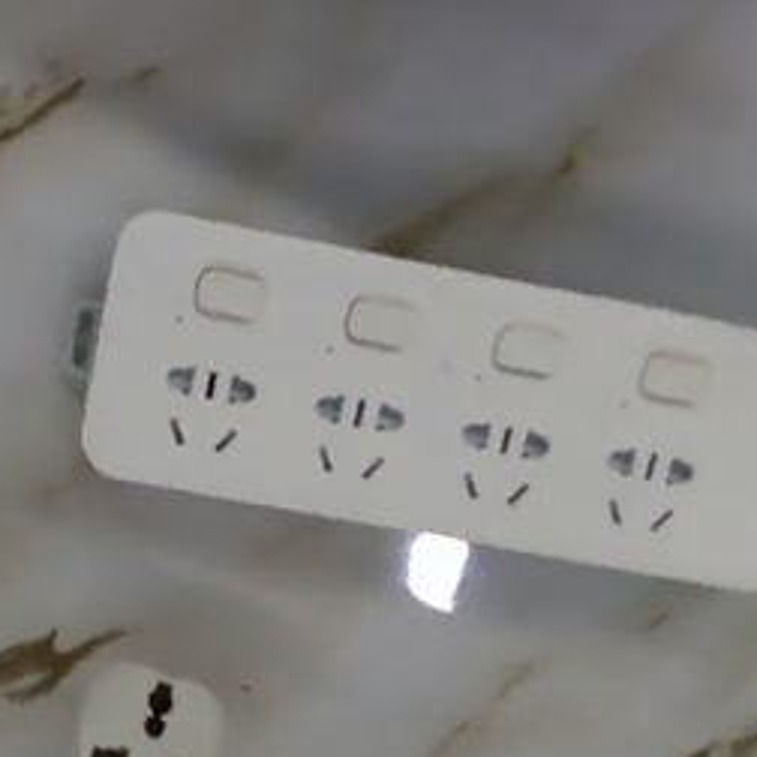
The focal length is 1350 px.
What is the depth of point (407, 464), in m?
0.376
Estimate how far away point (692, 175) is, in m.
0.397
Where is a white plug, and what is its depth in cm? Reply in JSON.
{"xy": [151, 716], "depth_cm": 38.1}
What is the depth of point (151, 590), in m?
0.406
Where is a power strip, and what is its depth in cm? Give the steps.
Location: (343, 386)
Opposite edges: (437, 529), (486, 278)
Size in the image = √((486 − 437)² + (529 − 278)²) = 256 px
Real size ≈ 7.0 cm
Depth = focal length × real size / size in the image = 1350 × 7.0 / 256 = 36.9 cm
